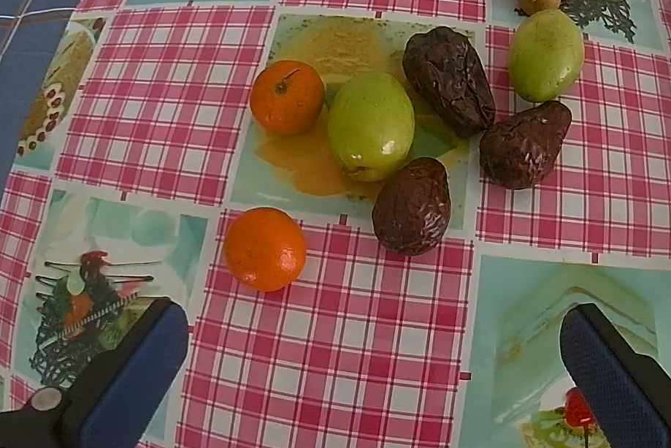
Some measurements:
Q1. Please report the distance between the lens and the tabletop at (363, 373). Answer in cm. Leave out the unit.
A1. 18.0

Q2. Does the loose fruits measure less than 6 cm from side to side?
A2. yep

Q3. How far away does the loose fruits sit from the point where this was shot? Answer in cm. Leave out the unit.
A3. 18.7

